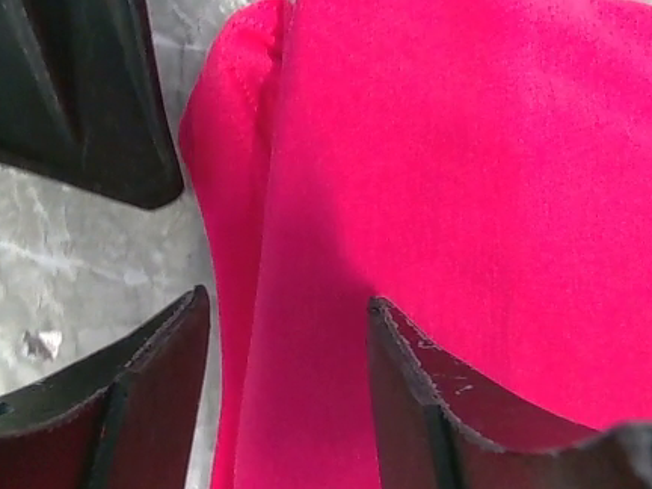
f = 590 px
Is the pink fabric located at (x=548, y=166) at a distance of less than 100 mm from the tips of the gripper fingers? True or false?
true
